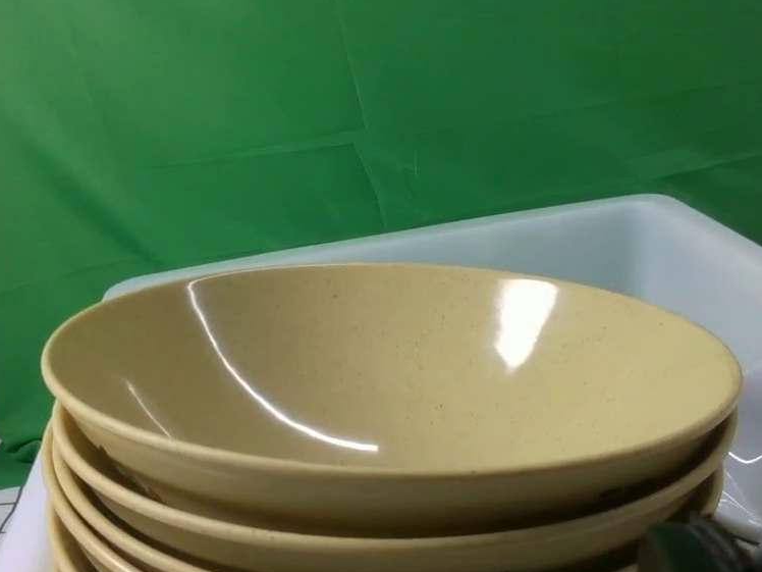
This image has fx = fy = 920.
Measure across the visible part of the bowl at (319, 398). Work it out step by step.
Actual size ≈ 17.8 cm
Opposite edges: (58, 400), (735, 400)
Size in the image = 735 - 58 = 677 px
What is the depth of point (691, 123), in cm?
63.3
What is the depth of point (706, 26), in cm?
60.8
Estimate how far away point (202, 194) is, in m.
0.65
